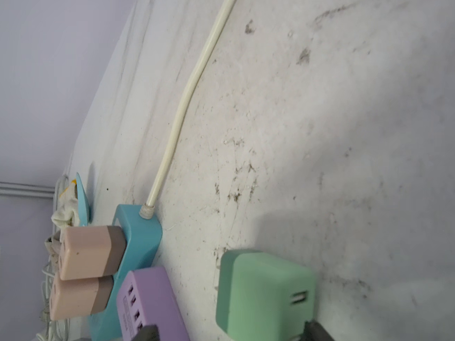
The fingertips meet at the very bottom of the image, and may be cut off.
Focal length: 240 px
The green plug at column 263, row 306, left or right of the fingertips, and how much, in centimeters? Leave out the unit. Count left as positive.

-1.7

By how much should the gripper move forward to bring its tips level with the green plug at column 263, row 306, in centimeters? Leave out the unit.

1.3

